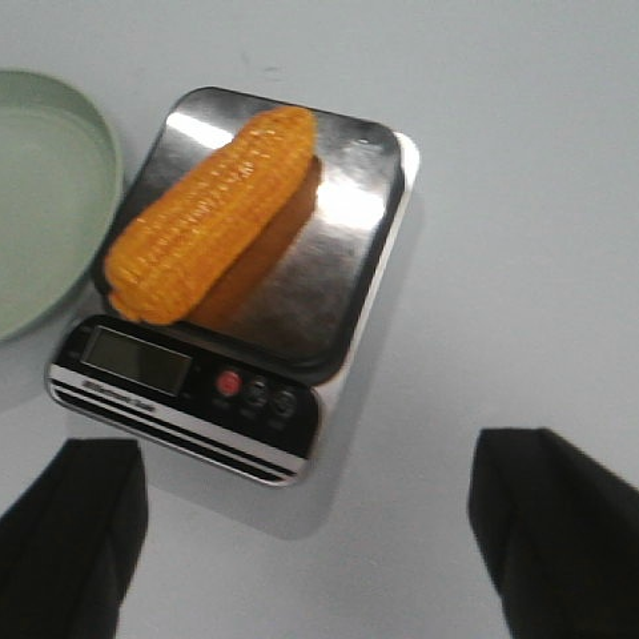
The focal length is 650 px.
1. For the log: distance between the corn at 183,242 and the scale at 236,385? I need it in m. A rough figure will do.
0.07 m
2. Any idea how wide the corn at 183,242 is? I need it in m. A rough figure will do.
0.04 m
3. How long is the corn at 183,242, as best you can tell? I need it in m. A rough figure will do.
0.13 m
